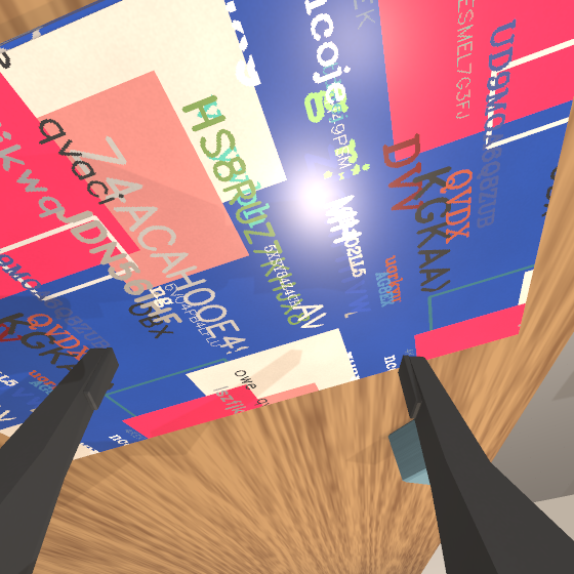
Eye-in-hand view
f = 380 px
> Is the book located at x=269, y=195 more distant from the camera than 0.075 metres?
Yes
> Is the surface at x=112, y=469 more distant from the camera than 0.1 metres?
Yes
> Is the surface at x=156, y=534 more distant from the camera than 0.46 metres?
No
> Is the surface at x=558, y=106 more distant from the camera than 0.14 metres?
No
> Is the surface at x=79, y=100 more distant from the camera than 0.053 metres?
Yes
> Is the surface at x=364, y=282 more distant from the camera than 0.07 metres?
Yes
